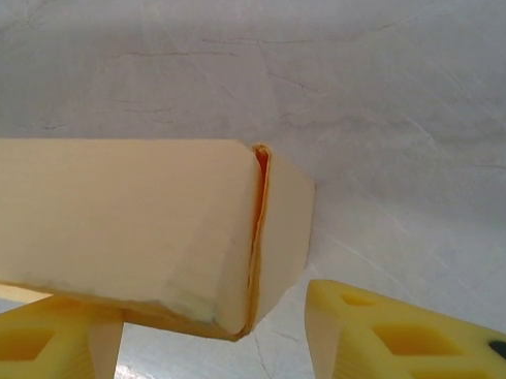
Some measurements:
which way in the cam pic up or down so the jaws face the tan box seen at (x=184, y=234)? Up
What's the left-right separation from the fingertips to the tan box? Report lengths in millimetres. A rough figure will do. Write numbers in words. Six millimetres left
